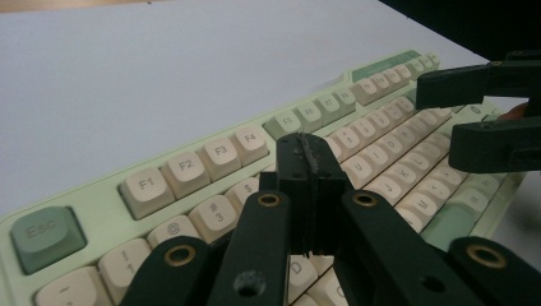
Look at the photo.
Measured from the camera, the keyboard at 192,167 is 5.1 inches away.
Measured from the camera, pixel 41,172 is 5.9 inches away.
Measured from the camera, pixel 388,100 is 8.6 inches away.
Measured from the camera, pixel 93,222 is 4.4 inches away.
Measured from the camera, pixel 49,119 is 6.9 inches away.
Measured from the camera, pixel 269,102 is 9.3 inches away.
